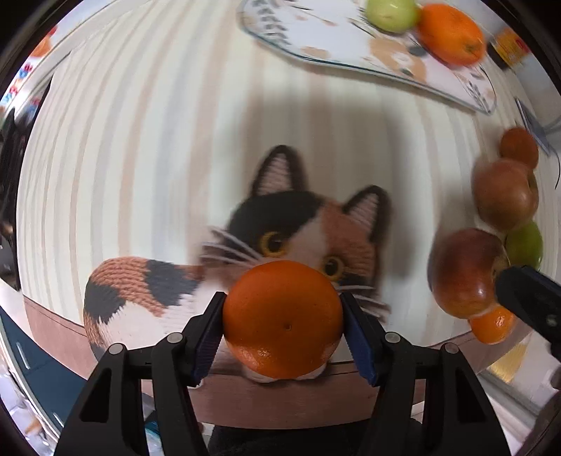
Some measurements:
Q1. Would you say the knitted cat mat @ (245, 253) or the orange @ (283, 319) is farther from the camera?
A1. the knitted cat mat

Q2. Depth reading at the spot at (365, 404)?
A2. approximately 13.6 centimetres

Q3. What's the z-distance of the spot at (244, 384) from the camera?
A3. approximately 13.4 centimetres

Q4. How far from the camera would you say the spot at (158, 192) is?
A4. approximately 13.0 centimetres

